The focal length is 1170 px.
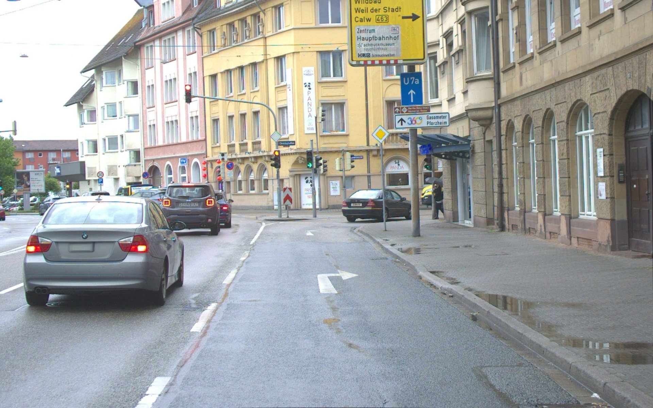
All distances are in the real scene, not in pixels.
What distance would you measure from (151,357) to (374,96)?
6214cm

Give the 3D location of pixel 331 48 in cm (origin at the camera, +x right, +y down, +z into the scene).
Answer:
(44, -927, 7196)

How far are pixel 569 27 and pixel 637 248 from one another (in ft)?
19.0

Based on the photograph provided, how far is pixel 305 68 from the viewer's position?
72.1 meters

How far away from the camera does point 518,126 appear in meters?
30.7

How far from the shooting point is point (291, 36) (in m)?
73.7

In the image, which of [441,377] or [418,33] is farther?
[418,33]

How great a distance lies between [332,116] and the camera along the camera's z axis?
66694 millimetres

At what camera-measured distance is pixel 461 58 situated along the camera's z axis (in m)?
41.6

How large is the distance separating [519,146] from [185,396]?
2340cm

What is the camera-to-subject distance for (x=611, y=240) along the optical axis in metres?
21.6

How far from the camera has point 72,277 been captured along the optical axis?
13.6 metres

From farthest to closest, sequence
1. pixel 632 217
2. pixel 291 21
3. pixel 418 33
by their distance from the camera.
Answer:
pixel 291 21
pixel 418 33
pixel 632 217

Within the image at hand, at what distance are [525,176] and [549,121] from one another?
14.0ft

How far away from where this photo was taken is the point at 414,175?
79264mm

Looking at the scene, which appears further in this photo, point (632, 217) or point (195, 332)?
point (632, 217)

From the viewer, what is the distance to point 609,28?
2121 centimetres

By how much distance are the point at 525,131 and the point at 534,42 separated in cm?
296

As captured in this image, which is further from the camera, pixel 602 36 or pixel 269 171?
pixel 269 171

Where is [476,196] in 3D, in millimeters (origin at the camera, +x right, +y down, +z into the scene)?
(5263, -121, 40301)

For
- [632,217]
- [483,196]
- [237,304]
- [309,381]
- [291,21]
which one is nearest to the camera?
[309,381]

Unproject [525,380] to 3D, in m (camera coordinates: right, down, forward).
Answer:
(1.61, 1.43, 9.30)

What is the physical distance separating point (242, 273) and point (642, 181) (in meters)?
7.24
